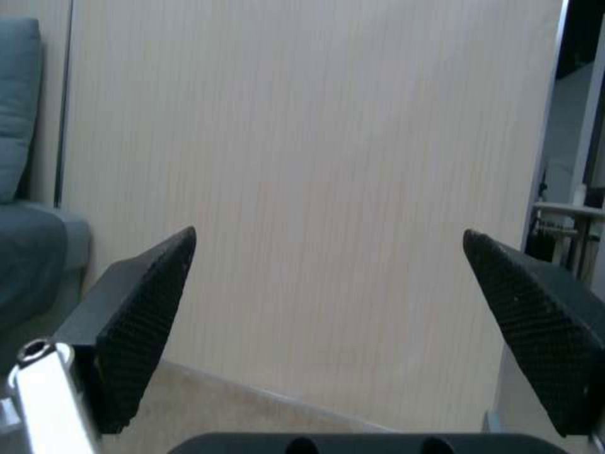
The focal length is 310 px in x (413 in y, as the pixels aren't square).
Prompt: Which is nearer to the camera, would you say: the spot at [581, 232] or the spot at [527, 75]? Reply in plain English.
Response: Checking the spot at [581, 232] against the spot at [527, 75], the one with less depth is the spot at [527, 75].

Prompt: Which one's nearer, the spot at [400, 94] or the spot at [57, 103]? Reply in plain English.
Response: Comparing the spot at [400, 94] with the spot at [57, 103], the nearer to the camera is the spot at [400, 94].

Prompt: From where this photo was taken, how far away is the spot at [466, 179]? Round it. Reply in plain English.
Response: From the look of it, the spot at [466, 179] is 81 cm from the camera.

